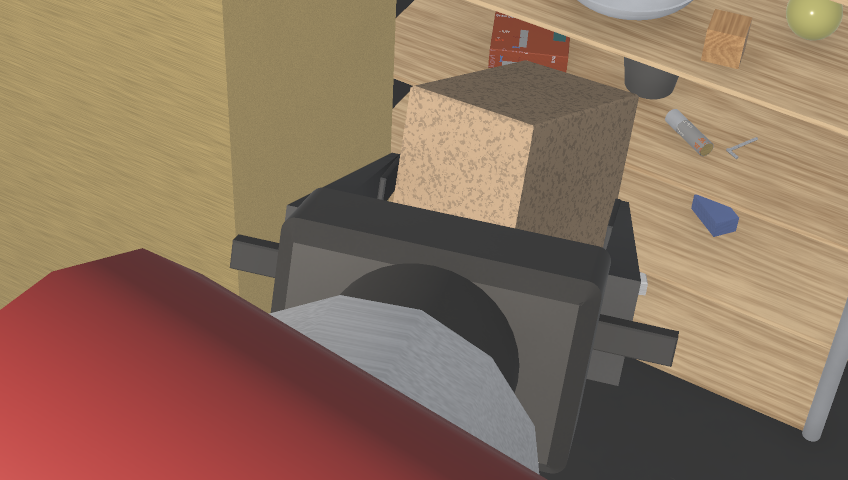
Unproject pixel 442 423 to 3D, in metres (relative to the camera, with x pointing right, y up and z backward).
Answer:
(0.003, -0.031, -0.252)

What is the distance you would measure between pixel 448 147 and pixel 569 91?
0.055m

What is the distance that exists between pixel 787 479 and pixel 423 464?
4.894 feet

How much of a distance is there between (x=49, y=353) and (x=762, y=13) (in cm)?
142.1

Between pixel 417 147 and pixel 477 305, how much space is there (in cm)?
14.9

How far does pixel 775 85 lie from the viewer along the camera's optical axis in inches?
58.30

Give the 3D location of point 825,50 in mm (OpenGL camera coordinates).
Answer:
(411, 194, -1528)

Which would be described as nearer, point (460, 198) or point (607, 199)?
point (460, 198)

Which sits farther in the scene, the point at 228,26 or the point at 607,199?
the point at 228,26

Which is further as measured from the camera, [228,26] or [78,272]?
[228,26]

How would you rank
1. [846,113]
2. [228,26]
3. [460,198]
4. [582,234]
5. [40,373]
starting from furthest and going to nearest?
[846,113], [228,26], [582,234], [460,198], [40,373]

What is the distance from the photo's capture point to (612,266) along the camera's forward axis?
1.358ft

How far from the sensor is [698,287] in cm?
165.9

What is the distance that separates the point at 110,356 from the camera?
0.781 ft

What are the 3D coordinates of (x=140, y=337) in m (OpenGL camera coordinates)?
(-0.046, -0.016, -0.241)

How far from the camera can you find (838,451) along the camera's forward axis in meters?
1.681

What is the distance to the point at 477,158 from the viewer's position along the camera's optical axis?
0.484 meters

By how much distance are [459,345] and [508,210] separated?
182mm

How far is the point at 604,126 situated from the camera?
0.512m

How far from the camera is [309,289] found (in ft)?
1.239

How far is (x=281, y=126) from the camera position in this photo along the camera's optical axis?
1.400m

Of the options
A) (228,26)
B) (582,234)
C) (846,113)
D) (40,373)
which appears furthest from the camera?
(846,113)

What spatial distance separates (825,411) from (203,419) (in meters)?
1.512
